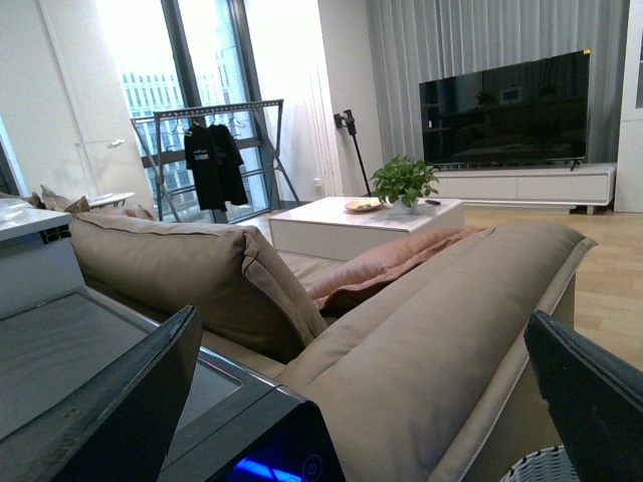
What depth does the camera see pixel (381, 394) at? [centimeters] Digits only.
45.7
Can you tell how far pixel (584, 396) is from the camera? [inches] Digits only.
3.1
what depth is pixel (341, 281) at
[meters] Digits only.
1.048
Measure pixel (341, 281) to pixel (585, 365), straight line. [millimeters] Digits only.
973
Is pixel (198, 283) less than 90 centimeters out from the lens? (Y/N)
Y
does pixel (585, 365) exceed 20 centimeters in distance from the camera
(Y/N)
N
